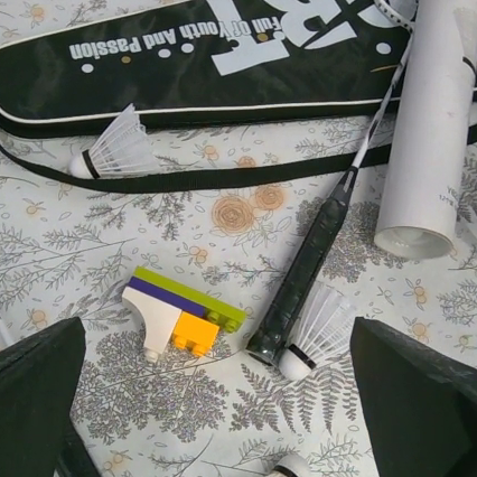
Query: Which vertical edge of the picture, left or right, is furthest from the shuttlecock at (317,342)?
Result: left
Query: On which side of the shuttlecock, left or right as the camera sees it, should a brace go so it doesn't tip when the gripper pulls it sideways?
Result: left
